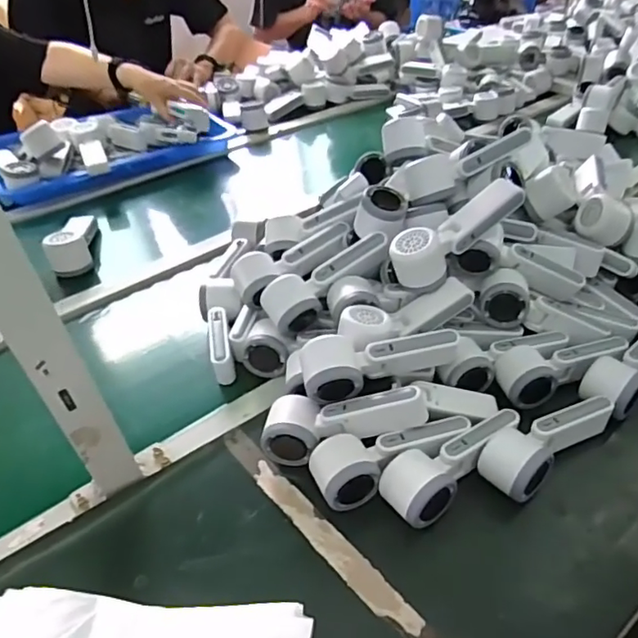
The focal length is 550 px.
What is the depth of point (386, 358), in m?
0.55
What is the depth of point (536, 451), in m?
0.54
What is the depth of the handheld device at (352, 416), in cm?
56.3
